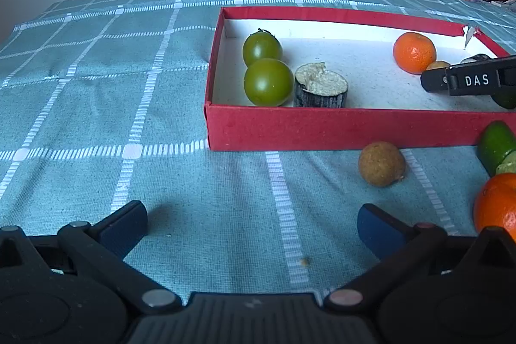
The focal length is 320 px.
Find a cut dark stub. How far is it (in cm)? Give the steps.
Location: (320, 86)
Edge pixels: (294, 84), (348, 86)
Size in pixels = √((348 − 294)² + (86 − 84)²) = 54 px
True size ≈ 3.4 cm
Depth = focal length × true size ÷ size in pixels = 320 × 3.4 ÷ 54 = 20.1 cm
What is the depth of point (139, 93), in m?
0.245
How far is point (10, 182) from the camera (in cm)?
16.2
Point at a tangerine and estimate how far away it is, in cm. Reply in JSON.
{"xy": [413, 49], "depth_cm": 25.9}
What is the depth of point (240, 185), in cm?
17.1
